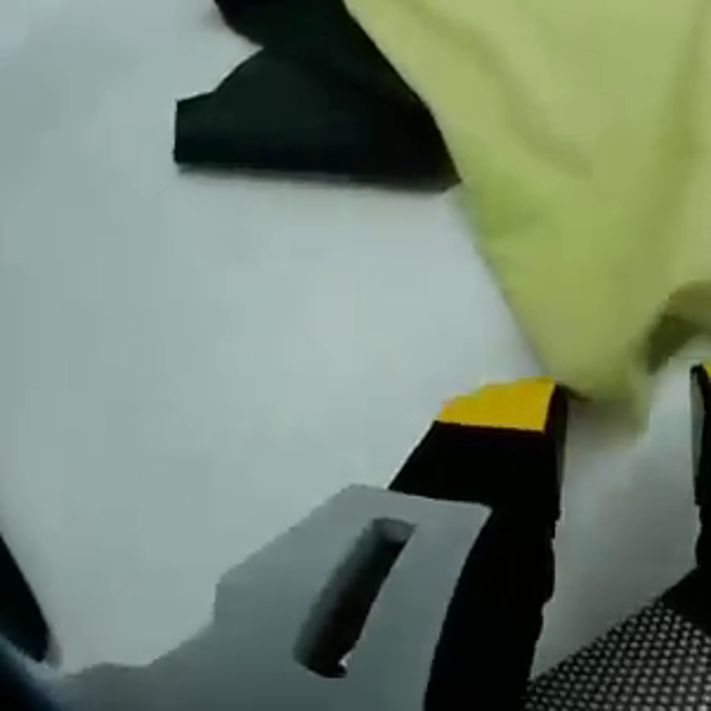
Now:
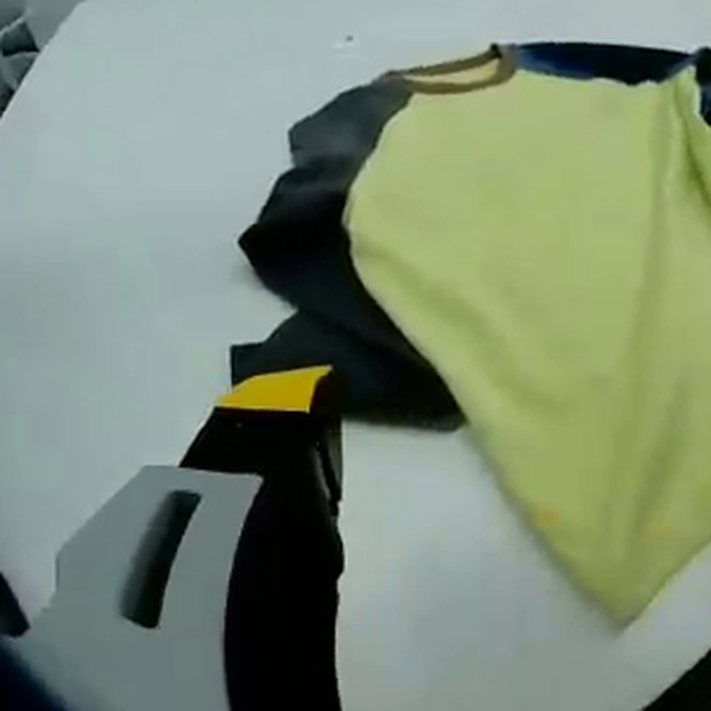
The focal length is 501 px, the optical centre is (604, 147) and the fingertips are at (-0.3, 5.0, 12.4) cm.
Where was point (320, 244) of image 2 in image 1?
out of view
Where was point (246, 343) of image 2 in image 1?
[197, 95]
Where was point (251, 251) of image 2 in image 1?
out of view
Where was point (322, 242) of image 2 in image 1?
out of view
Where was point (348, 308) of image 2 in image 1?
[326, 41]
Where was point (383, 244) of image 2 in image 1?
out of view
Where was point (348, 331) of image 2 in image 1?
[322, 68]
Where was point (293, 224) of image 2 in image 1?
out of view
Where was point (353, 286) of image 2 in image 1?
[335, 16]
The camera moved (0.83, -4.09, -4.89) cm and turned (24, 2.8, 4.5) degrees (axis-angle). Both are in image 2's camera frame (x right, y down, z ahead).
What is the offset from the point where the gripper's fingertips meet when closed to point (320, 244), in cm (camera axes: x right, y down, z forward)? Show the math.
In image 1: out of view, so can't triangulate
Depth ~ 24.2 cm
Right of the camera ~ -15.7 cm
Down from the camera ~ 5.4 cm
Offset = (right, down, depth) - fingertips = (-15.7, 5.4, 24.2) - (-0.3, 5.0, 12.4) = (-15.4, 0.4, 11.8) cm
Between the fingers? no
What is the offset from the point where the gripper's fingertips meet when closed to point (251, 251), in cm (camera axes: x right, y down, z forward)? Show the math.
In image 1: out of view, so can't triangulate
Depth ~ 21.8 cm
Right of the camera ~ -19.1 cm
Down from the camera ~ 5.6 cm
Offset = (right, down, depth) - fingertips = (-19.1, 5.6, 21.8) - (-0.3, 5.0, 12.4) = (-18.8, 0.6, 9.4) cm
Between the fingers? no
